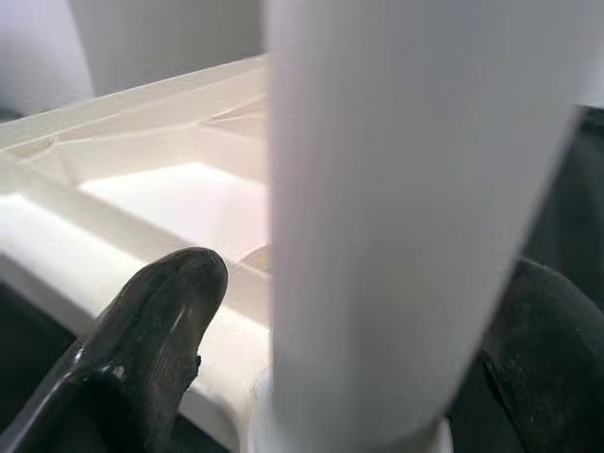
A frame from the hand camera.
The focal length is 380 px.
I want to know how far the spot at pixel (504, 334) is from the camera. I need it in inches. 3
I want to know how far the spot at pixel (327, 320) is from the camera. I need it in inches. 3
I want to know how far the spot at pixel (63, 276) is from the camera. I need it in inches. 6
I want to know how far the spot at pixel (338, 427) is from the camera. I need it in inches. 3
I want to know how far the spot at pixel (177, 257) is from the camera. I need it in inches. 3
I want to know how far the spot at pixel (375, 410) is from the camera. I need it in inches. 3
